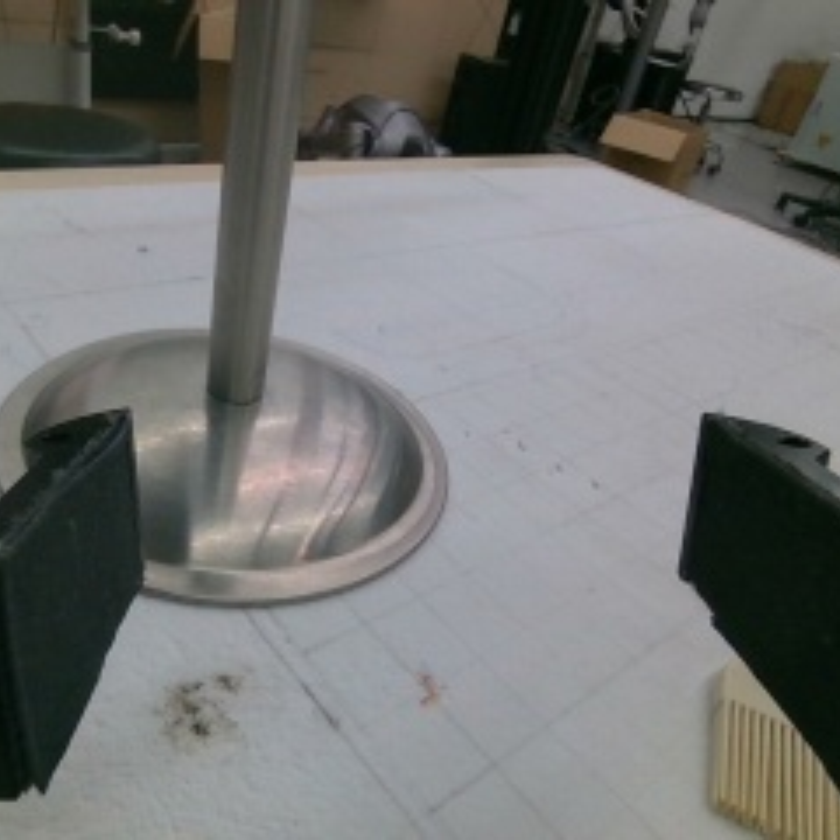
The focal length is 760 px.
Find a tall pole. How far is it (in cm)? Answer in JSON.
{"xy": [271, 57], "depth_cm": 19.2}
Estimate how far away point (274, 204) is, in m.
0.21
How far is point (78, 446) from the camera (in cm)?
8.8
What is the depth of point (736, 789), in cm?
17.9
